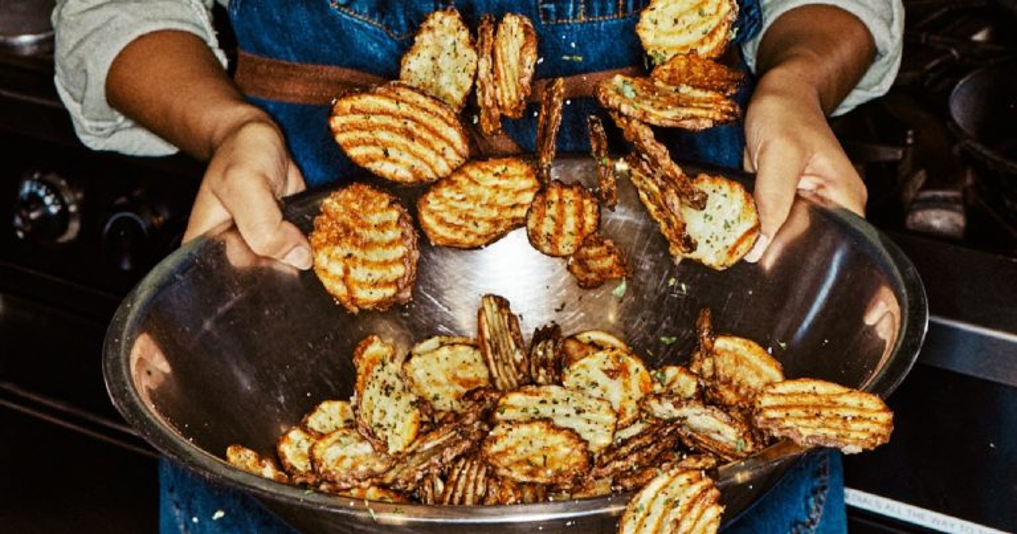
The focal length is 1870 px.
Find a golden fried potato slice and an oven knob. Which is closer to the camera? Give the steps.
Golden fried potato slice: pixel (666, 104), depth ≈ 95.4 cm
Oven knob: pixel (133, 232), depth ≈ 141.2 cm
Comparison: 95.4 < 141.2
Answer: golden fried potato slice
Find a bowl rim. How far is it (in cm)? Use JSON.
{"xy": [453, 516], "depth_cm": 79.9}
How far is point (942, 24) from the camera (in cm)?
143.6
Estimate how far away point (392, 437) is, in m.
0.939
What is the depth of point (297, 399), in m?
1.020
